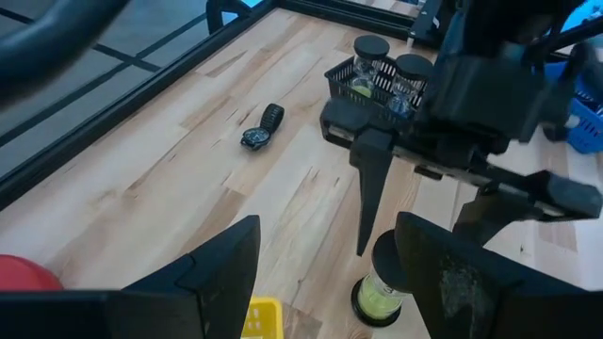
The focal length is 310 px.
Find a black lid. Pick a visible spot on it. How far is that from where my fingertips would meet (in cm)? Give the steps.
Where the fingertips would meet: at (331, 225), depth: about 11.0 cm
Black lid: at (371, 46), depth: about 39.1 cm
Forward = object depth - fingertip depth = 39.1 - 11.0 = 28.1 cm
Right of the fingertips: about 7.8 cm
Down from the fingertips: about -18.1 cm
Straight-line distance = sqrt(forward^2 + right^2 + down^2) = sqrt(28.1^2 + 7.8^2 + (-18.1)^2) = 34.3 cm
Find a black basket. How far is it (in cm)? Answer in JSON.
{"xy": [340, 75], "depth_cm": 44.5}
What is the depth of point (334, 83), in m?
0.431
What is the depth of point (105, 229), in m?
0.320
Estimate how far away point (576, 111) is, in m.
0.416
